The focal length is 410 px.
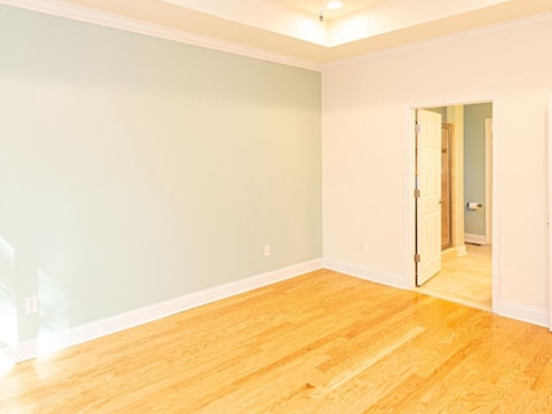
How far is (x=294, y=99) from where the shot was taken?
16.6ft

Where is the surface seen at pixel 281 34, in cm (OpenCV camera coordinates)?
(4, -171, 402)

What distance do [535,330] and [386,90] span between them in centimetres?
279

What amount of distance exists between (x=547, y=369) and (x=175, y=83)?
12.4ft

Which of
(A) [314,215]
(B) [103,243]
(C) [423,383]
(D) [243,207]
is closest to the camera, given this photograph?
(C) [423,383]

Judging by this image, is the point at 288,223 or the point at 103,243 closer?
the point at 103,243

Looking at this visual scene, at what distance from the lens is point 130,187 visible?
360 cm

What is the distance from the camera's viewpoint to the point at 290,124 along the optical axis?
502cm

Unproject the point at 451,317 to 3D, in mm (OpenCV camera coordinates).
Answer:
(1634, 1033, 3954)

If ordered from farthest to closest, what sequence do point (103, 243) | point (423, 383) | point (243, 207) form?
point (243, 207) → point (103, 243) → point (423, 383)

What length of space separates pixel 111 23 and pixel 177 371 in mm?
2860

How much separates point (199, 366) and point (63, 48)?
2.68 m

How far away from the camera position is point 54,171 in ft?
10.3

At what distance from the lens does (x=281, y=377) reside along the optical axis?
2.87 meters

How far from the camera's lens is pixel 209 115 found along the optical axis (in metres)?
4.15

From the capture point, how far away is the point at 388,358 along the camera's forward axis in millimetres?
3151

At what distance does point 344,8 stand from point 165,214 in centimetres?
271

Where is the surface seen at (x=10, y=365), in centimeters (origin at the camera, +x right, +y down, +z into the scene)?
(-198, 118, 296)

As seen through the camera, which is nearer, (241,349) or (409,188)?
(241,349)

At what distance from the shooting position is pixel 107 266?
3.49m

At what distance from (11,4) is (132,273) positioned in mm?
2310

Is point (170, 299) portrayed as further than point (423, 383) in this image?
Yes

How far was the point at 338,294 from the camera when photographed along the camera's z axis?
455 centimetres
